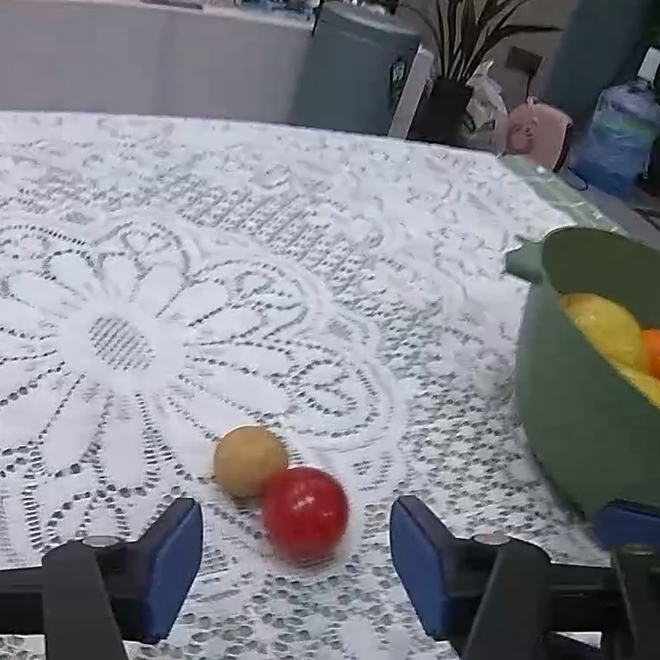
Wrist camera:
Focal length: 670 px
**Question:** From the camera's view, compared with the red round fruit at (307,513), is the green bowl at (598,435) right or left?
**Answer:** right

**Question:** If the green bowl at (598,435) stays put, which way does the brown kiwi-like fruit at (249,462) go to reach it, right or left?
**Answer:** right

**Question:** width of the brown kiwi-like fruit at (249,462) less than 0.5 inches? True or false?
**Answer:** false

